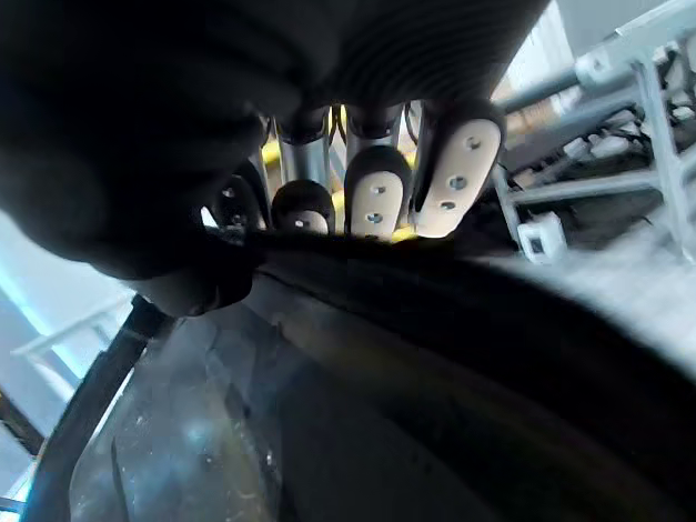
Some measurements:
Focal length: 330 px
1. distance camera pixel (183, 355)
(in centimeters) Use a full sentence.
The distance from the camera to pixel (183, 355) is 9.9 cm.
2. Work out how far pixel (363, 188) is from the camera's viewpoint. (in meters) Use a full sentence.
Pixel (363, 188) sits 0.087 m from the camera.
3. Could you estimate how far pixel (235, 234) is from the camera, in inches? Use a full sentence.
The distance between the lens and pixel (235, 234) is 3.2 in.
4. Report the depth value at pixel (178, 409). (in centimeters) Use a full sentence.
In this image, the depth of pixel (178, 409) is roughly 9.4 cm.
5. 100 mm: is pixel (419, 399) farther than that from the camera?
no
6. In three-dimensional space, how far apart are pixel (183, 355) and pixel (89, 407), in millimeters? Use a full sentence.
From pixel (183, 355) to pixel (89, 407) it is 42 mm.
